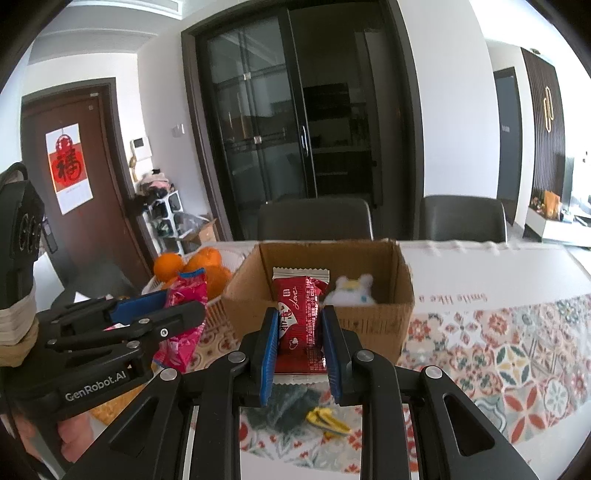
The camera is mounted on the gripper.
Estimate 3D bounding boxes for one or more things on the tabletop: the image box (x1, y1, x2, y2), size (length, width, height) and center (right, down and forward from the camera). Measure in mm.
- yellow clip: [306, 407, 351, 435], [53, 31, 32], [41, 230, 213] mm

